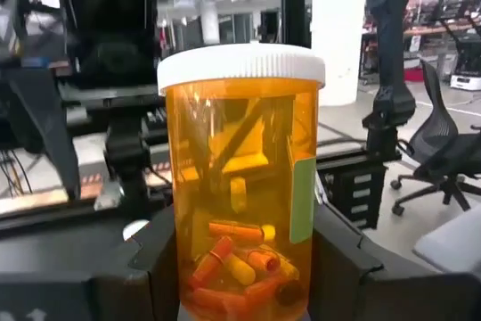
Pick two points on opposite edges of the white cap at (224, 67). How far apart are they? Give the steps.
Physical span ≈ 4.3 cm
Endpoints: (158, 71), (323, 62)
Apparent span = √((323 - 158)² + (71 - 62)²) = 165 px
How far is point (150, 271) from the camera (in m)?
0.061
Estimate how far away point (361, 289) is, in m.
0.061
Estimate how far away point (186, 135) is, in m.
0.074
